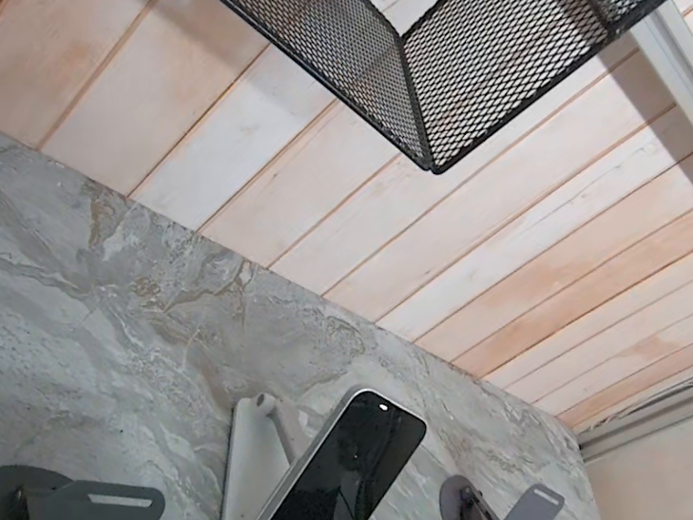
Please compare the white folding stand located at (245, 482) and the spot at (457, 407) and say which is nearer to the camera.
white folding stand located at (245, 482)
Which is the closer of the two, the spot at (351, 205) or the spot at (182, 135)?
spot at (182, 135)
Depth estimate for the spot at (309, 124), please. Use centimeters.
48.8
